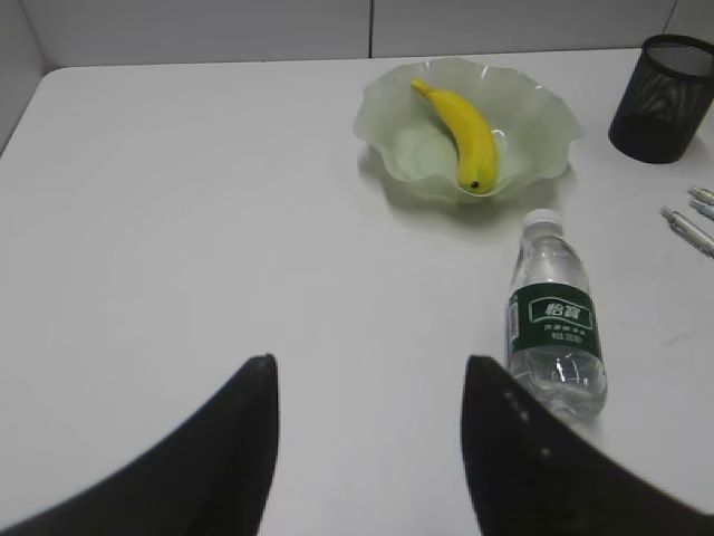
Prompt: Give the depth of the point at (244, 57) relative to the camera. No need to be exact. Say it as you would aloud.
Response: sixty-nine centimetres

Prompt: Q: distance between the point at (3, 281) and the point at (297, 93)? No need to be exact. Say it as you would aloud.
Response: thirty-six centimetres

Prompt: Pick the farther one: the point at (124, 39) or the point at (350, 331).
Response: the point at (124, 39)

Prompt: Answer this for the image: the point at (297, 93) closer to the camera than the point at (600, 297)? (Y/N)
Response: N

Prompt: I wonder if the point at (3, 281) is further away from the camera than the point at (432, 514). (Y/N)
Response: Y

